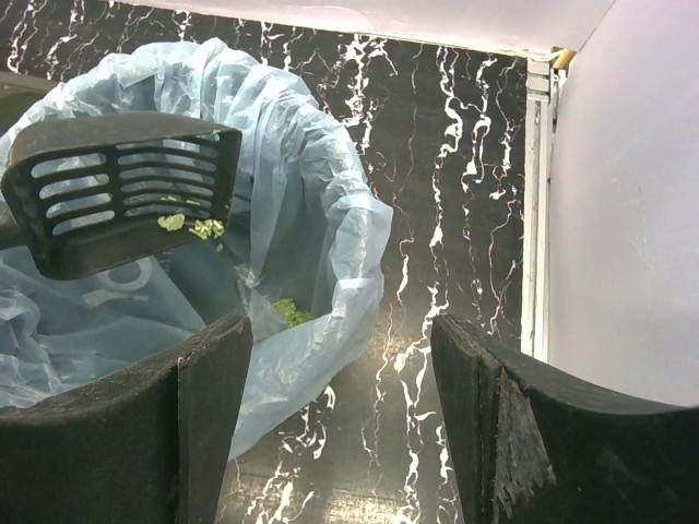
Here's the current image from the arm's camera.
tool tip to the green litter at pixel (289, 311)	35.2 centimetres.
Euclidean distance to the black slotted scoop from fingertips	16.2 centimetres.
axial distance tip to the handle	6.9 centimetres.
